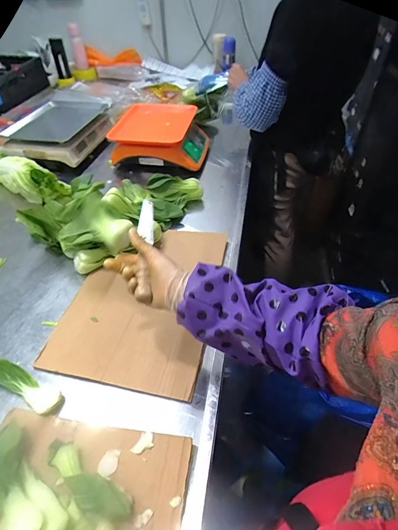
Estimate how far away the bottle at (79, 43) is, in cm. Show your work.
Edges: (72, 22), (82, 69)
Physical span ~ 24.0 cm
Apparent span = sqrt((82 - 72)**2 + (69 - 22)**2) = 48 px
Focal length ~ 320 px
Distance = focal length * physical span / apparent span = 320 * 24.0 / 48 = 160.0 cm
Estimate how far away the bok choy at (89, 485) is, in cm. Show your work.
Edges: (50, 448), (127, 519)
Physical span ~ 13.6 cm
Apparent span = sqrt((127 - 50)**2 + (519 - 448)**2) = 105 px
Distance = focal length * physical span / apparent span = 320 * 13.6 / 105 = 41.4 cm
